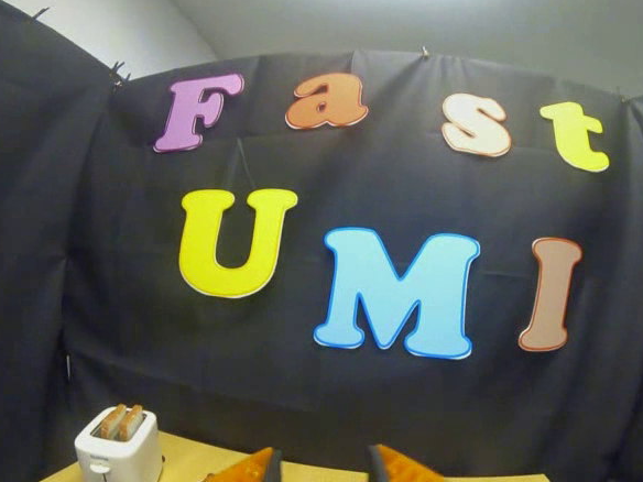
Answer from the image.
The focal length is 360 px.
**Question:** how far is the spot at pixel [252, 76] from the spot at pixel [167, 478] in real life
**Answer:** 125.9 cm.

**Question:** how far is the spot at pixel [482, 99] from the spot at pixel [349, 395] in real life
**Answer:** 93.0 cm.

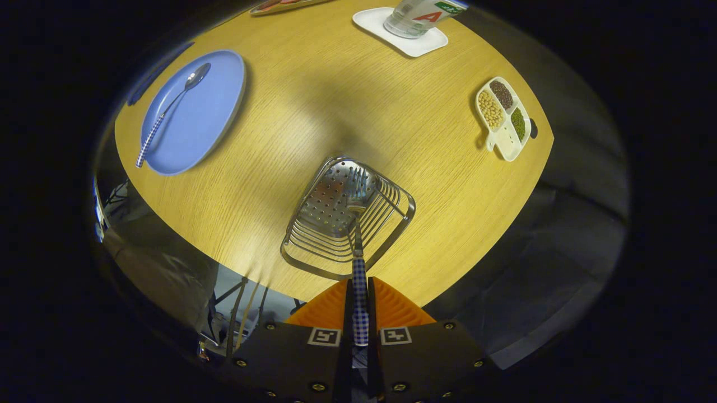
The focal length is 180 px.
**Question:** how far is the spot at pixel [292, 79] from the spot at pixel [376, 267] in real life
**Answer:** 33.5 cm.

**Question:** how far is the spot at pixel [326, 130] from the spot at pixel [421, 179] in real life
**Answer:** 14.2 cm.

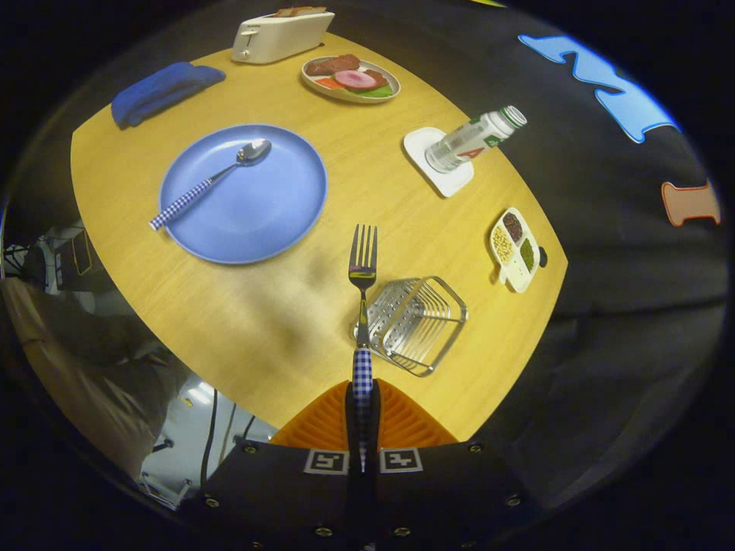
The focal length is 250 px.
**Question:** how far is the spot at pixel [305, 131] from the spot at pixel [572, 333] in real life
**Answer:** 87.0 cm.

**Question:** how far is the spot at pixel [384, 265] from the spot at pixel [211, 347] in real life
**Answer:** 24.9 cm.

